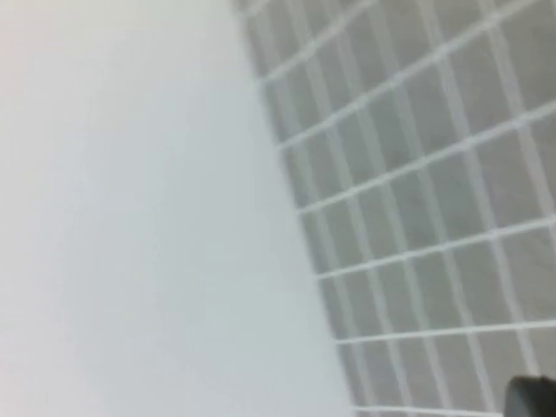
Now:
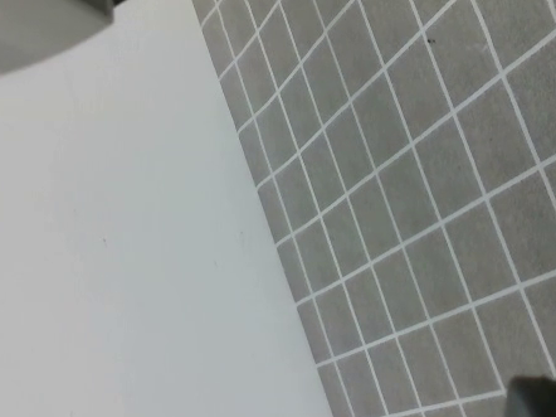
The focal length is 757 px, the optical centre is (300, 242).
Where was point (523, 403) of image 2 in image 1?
on the gripper
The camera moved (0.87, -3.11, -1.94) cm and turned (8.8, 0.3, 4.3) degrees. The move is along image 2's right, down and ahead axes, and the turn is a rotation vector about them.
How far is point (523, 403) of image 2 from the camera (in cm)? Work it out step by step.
Same point in image 1: it moves with the camera, so can't triangulate
Depth ≈ 10.3 cm
